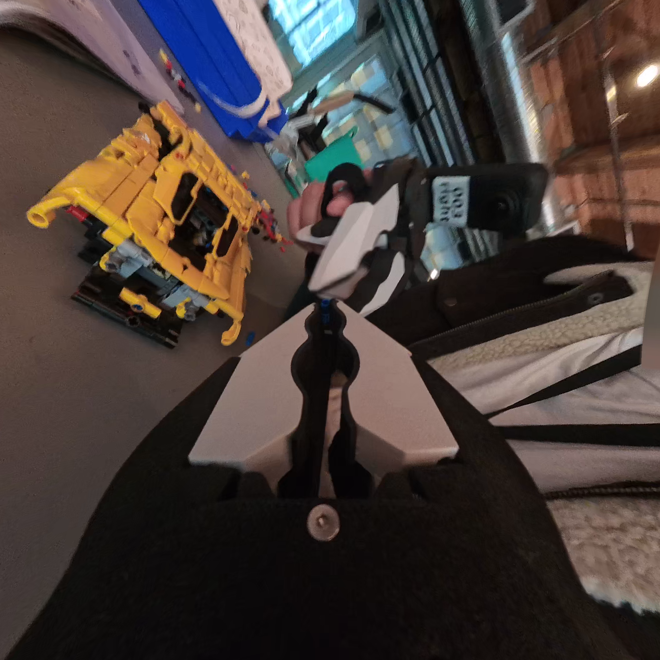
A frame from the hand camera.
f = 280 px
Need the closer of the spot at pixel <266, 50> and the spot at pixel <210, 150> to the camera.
Looks like the spot at pixel <210, 150>.
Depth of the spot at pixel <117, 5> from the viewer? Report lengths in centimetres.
Depth: 35.7 cm.
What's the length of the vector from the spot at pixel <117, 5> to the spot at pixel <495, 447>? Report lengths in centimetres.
Straight line: 61.8 cm.
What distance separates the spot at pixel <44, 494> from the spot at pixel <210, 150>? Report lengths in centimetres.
24.9 cm
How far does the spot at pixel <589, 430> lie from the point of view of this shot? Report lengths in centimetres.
I'd estimate 22.6 cm.
